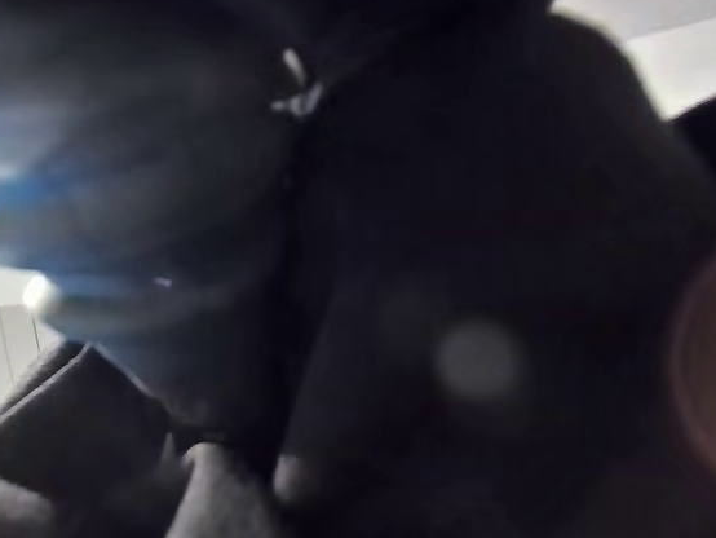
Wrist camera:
- Is the surface at x=63, y=333 or the surface at x=622, y=234 the nearer one?
- The surface at x=63, y=333.
- Report the depth value at the surface at x=337, y=76. A rough figure will do. Don't use digits.
- Six centimetres.
- How far is the surface at x=622, y=234 from the surface at x=224, y=215? A rough figure will do. Don't use digits.
- Eight centimetres.
- The surface at x=14, y=397 — depth? A rough figure will do. Don't use digits.
- Six centimetres.
